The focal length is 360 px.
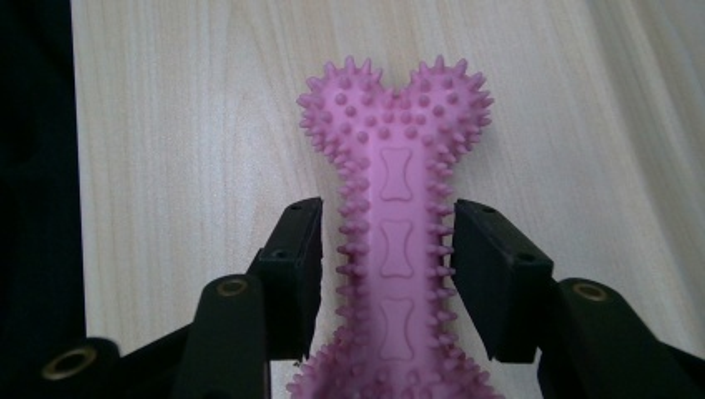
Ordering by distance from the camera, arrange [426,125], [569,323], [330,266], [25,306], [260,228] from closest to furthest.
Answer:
[569,323] → [426,125] → [330,266] → [260,228] → [25,306]

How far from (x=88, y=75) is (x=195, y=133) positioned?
53 millimetres

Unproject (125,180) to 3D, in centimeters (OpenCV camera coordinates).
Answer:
(-8.6, -0.7, 13.6)

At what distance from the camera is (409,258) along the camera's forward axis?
3.19 inches

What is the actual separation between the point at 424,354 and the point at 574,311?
31 millimetres

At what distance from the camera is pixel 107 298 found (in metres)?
0.128

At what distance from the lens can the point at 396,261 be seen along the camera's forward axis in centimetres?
8.1

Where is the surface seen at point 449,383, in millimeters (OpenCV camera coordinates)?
(21, 39, 76)

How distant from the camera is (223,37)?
14.4 centimetres

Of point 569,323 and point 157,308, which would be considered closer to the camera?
point 569,323

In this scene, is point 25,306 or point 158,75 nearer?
point 158,75

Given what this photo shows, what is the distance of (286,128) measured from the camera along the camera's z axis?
136 mm

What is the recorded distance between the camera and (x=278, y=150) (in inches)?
5.29

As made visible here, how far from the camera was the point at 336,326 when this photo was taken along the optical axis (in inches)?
4.16

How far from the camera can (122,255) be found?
0.131m

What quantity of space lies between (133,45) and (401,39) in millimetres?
108
